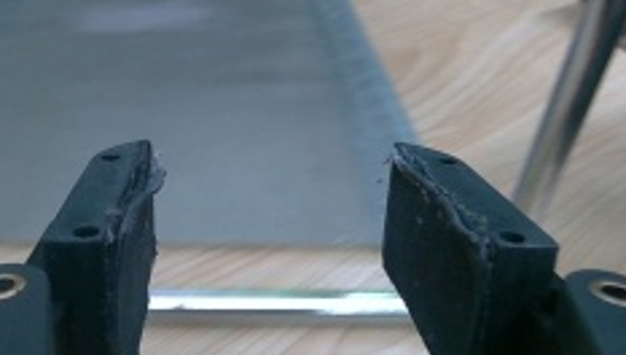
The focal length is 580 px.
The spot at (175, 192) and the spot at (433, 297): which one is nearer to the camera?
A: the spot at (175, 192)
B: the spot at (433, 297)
B
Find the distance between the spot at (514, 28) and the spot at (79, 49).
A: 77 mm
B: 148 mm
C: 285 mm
C
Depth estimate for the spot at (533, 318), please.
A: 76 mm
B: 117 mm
A
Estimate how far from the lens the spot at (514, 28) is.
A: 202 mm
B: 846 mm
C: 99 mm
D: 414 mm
D
